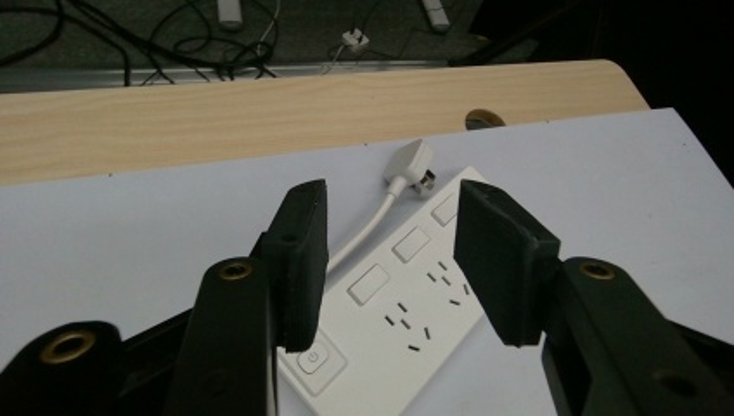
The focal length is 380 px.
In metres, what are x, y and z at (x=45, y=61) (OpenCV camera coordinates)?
(-0.867, -0.396, 1.007)

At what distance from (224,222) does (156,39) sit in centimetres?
109.9

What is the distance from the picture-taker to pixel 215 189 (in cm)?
28.4

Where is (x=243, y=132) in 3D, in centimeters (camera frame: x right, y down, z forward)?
(-11.0, -6.7, 33.4)

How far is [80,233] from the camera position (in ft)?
0.82

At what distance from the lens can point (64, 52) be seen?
3.371ft

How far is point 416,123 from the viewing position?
0.38m

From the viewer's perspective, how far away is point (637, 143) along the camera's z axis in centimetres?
40.6

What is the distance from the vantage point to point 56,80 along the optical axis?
0.99m

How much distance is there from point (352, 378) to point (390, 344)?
0.104 ft

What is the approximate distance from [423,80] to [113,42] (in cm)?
108.3

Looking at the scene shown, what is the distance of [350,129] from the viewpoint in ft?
1.18

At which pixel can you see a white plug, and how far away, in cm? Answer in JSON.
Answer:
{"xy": [414, 163], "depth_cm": 29.0}

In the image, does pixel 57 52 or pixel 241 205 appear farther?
pixel 57 52

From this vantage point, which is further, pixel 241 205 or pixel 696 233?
pixel 696 233

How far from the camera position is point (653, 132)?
0.42 m

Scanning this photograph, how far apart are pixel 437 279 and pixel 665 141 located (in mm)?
348

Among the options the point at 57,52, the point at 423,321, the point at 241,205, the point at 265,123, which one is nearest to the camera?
the point at 423,321
